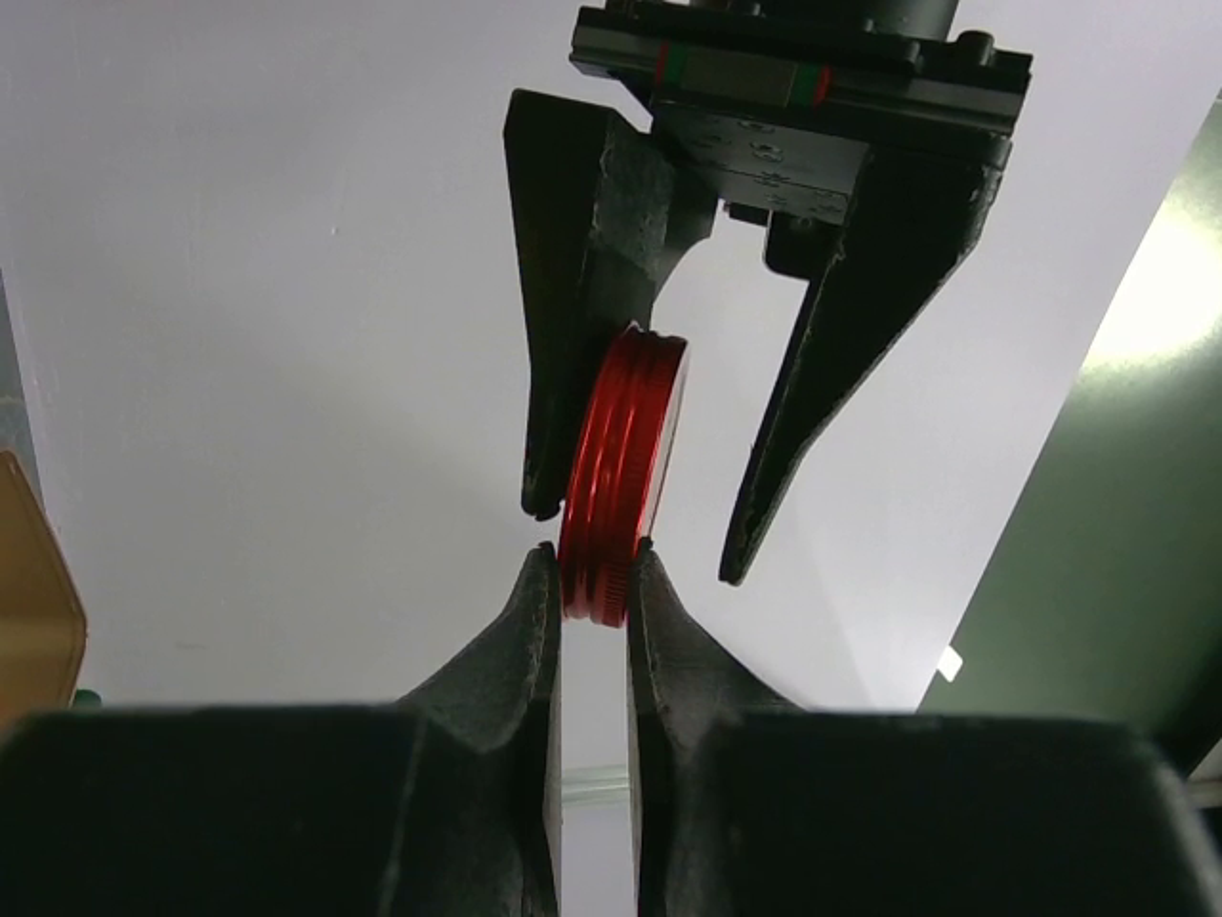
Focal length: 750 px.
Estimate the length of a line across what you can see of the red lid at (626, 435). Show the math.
True size ≈ 5.8 cm
Opposite edges: (584, 618), (651, 331)
Size in the image = √((651 − 584)² + (618 − 331)²) = 295 px
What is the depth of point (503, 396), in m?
0.62
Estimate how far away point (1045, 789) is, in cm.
3.2
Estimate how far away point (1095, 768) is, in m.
0.03
